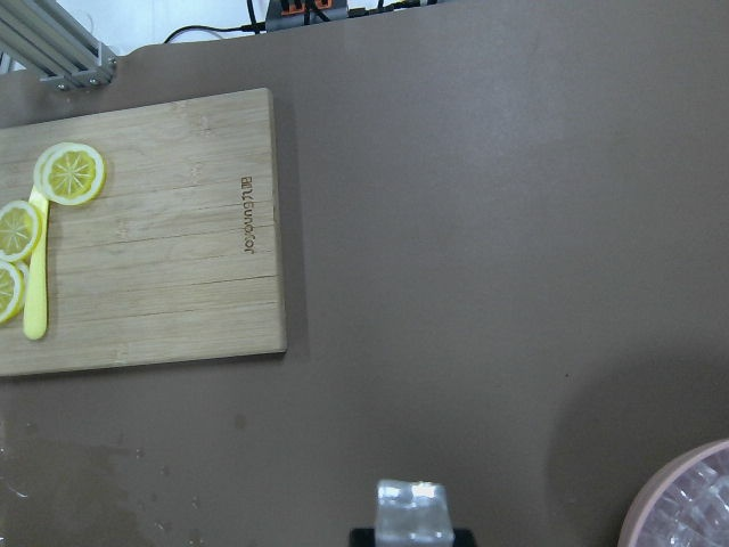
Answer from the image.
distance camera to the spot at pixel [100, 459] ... 45.9 centimeters
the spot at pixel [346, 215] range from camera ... 46.4 centimeters
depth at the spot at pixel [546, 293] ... 42.8 centimeters
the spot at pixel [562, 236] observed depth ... 43.4 centimeters
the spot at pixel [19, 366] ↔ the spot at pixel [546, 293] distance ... 46.1 centimeters
